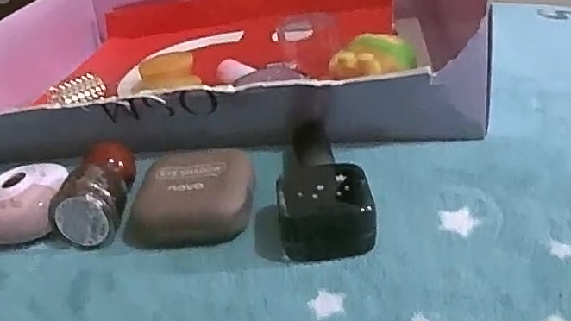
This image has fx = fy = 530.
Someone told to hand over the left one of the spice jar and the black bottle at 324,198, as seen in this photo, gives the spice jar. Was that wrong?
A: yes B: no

B

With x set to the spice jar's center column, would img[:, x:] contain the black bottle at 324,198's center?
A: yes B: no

A

